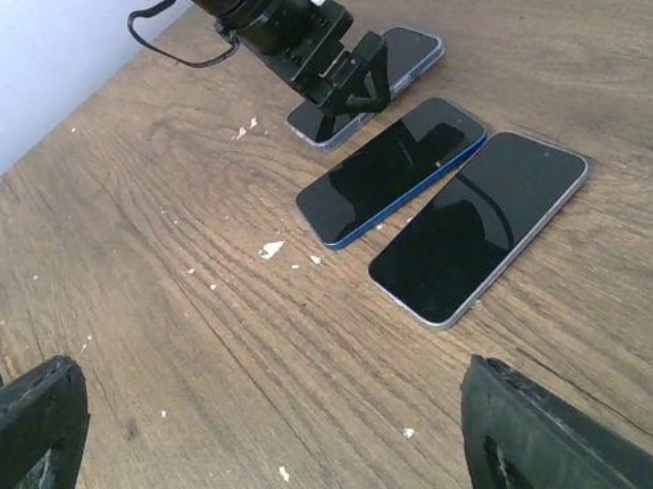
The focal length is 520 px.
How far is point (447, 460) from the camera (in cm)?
26.8
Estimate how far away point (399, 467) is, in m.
0.277
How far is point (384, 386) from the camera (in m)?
0.308
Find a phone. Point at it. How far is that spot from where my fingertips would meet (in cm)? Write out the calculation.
Where the fingertips would meet: at (274, 389), depth ~ 9.5 cm
Phone: at (502, 196), depth ~ 33.8 cm
Forward = object depth - fingertip depth = 33.8 - 9.5 = 24.3 cm
Right of the fingertips ~ 15.3 cm
Down from the fingertips ~ -3.8 cm
Straight-line distance = sqrt(forward**2 + right**2 + down**2) = sqrt(24.3**2 + 15.3**2 + (-3.8)**2) = 29.0 cm
